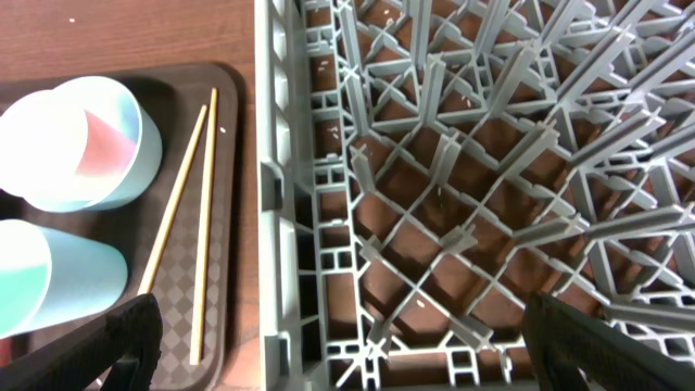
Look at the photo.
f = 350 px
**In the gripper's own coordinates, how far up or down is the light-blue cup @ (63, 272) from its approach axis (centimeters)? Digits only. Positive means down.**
7.5

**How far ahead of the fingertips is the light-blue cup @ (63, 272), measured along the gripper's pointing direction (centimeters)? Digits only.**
12.0

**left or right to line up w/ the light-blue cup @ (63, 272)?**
left

